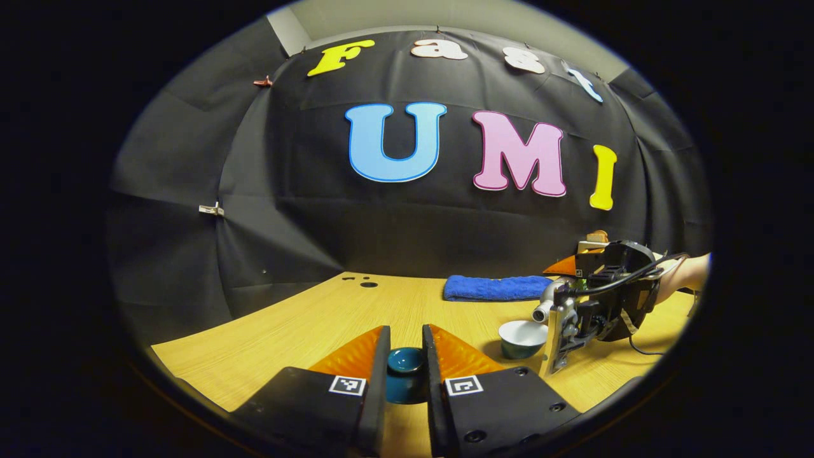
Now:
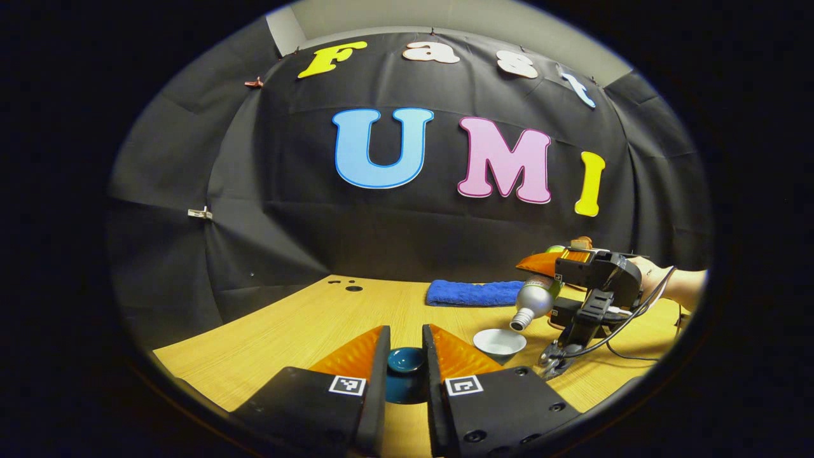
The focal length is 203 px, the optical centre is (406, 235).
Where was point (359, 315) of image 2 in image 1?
[375, 311]
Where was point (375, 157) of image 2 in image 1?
[389, 151]
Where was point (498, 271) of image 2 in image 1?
[516, 265]
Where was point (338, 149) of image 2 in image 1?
[351, 143]
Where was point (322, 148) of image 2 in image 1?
[335, 143]
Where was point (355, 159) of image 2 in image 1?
[369, 154]
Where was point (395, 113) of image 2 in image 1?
[408, 108]
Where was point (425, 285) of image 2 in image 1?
[441, 281]
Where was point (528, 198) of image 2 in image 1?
[544, 191]
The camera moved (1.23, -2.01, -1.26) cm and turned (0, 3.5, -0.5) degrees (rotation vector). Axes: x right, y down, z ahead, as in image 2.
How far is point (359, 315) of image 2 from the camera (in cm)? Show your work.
Same point in image 1: (375, 311)
Lens distortion: too large to triangulate
Depth ≈ 41.2 cm
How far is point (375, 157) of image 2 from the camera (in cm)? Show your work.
Same point in image 1: (389, 151)
Lens distortion: too large to triangulate
Depth ≈ 61.0 cm
